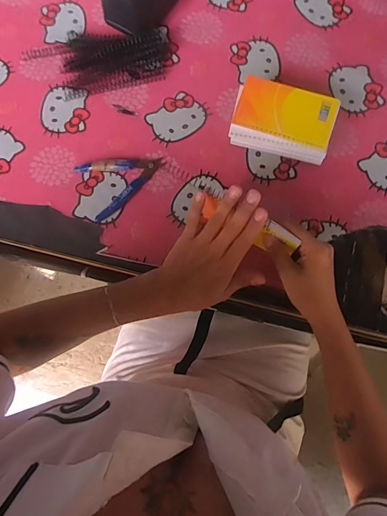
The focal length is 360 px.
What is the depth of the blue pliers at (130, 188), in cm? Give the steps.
Opposite edges: (76, 166), (161, 166)
Actual size across the line of sight: about 11.9 cm
Size in pixels = 161 - 76 = 85 px
Distance = focal length * actual size / size in pixels = 360 * 11.9 / 85 = 50.4 cm
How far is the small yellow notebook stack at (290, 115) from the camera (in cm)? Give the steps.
Opposite edges: (234, 108), (331, 133)
Actual size across the line of sight: about 14.0 cm
Size in pixels = sqrt((331 - 234)^2 + (133 - 108)^2) = 100 px
Distance = focal length * actual size / size in pixels = 360 * 14.0 / 100 = 50.4 cm
